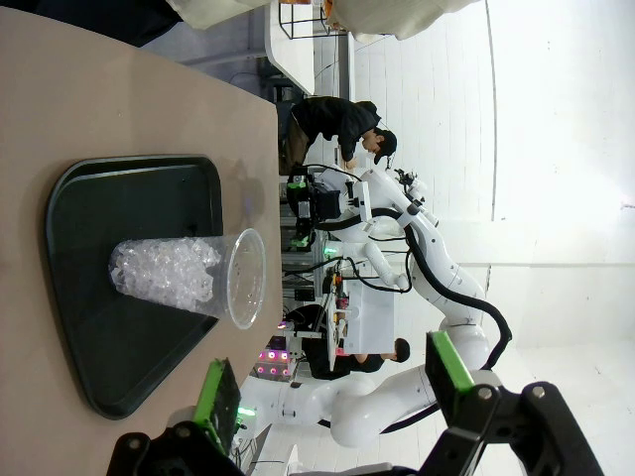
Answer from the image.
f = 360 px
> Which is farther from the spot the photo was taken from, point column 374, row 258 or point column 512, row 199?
Point column 512, row 199
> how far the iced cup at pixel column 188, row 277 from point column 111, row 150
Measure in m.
0.16 metres
